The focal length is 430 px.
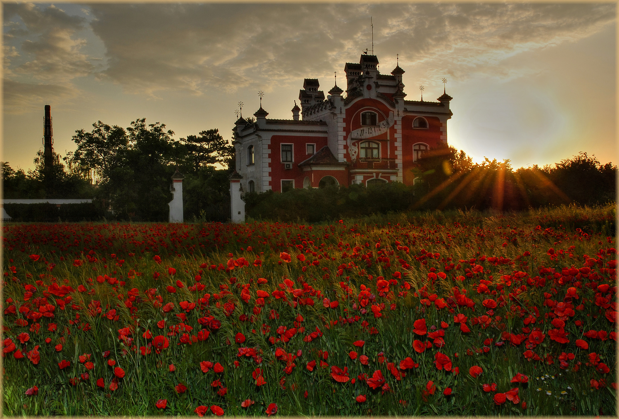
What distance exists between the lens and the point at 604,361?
3.16 m

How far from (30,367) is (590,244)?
6836 mm

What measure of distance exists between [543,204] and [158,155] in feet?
74.8

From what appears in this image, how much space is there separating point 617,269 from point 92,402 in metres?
4.57

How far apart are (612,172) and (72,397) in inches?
1050

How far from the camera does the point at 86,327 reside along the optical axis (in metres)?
3.37

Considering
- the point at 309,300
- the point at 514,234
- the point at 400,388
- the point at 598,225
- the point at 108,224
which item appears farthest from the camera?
the point at 108,224

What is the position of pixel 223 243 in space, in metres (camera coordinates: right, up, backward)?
(-1.48, -0.59, -7.40)

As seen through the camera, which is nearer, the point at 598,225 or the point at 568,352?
the point at 568,352

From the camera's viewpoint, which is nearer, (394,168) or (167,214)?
(167,214)

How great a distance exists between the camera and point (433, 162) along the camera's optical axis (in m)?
23.0

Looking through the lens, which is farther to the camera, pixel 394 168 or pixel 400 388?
pixel 394 168

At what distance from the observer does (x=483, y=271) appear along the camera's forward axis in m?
4.25

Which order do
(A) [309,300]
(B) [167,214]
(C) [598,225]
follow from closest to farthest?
1. (A) [309,300]
2. (C) [598,225]
3. (B) [167,214]

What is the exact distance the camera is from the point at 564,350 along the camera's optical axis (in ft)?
10.5

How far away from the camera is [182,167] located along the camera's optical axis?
32000 millimetres

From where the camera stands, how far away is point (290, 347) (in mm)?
3121

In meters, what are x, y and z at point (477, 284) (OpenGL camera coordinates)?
(1.59, -0.71, -4.09)

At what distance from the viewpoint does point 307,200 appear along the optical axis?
18969 mm

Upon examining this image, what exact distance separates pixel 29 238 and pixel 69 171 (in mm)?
41270

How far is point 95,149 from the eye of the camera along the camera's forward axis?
1187 inches

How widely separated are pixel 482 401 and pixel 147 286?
3.39m

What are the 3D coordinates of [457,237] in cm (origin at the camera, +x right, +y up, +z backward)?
(264, -50, -766)
